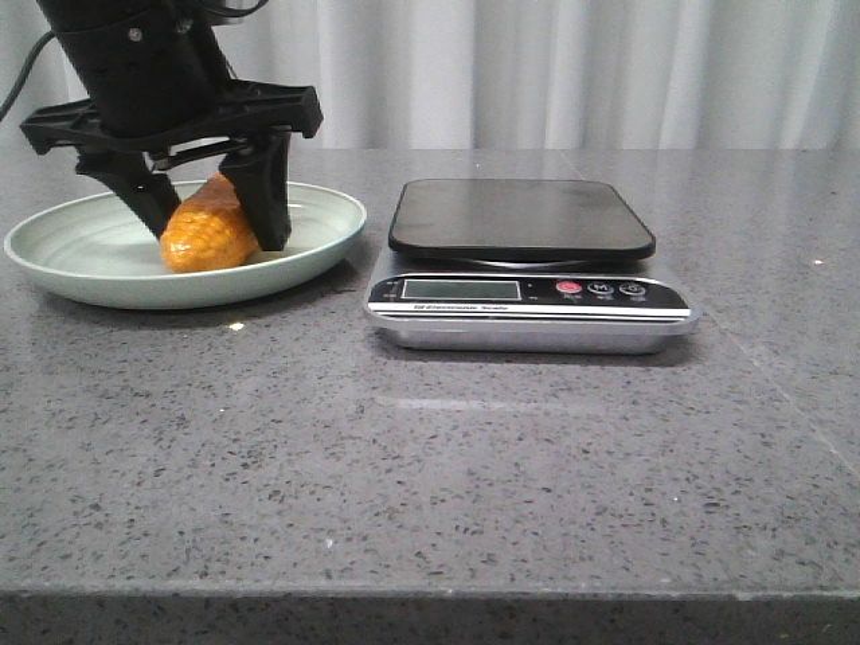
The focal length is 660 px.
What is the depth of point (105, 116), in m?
0.314
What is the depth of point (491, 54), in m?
0.796
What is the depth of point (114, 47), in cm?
28.9
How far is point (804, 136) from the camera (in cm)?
75.0
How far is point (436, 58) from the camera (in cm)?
73.3
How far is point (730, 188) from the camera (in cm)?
84.5
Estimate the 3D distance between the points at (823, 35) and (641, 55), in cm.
18.8
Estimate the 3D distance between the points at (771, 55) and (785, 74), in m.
0.030
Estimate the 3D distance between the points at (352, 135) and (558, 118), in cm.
23.6
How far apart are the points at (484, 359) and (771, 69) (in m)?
0.697
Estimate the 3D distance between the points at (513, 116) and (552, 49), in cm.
10.3
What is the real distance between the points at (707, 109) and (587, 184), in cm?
17.0
